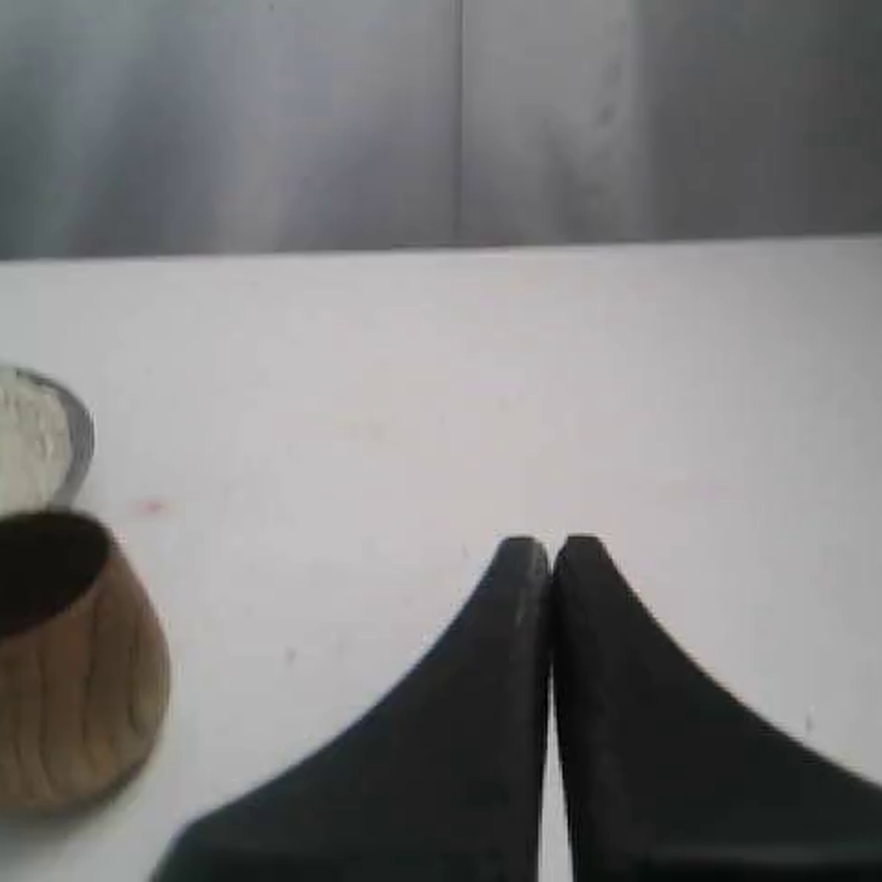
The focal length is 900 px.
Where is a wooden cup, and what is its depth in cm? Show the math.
Pixel: (57, 647)
Endpoints: (59, 511), (59, 807)
Apparent size = 807 - 511 = 296 px
Real size ≈ 9.4 cm
Distance = focal length · real size / apparent size = 900 · 9.4 / 296 = 28.6 cm
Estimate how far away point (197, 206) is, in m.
0.85
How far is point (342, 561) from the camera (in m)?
0.40
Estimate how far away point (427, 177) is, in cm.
84.6
